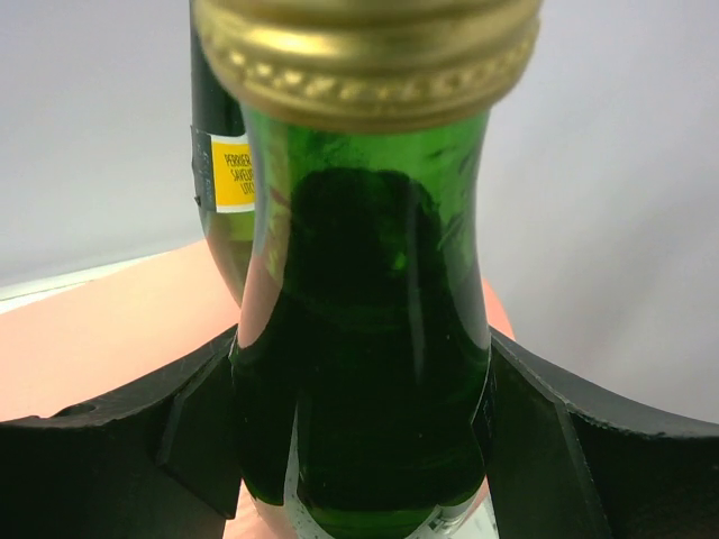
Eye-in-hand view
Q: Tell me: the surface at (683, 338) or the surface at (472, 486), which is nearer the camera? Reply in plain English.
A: The surface at (472, 486).
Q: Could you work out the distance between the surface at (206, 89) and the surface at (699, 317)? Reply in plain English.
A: Straight line: 26.2 cm.
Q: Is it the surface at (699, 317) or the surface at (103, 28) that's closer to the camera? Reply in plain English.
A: The surface at (699, 317) is the nearer one.
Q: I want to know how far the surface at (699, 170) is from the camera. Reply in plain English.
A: It's 21.7 cm away.
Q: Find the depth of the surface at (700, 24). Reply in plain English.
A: 20.3 cm from the camera.
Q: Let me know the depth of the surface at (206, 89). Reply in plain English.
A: Roughly 9.8 cm.
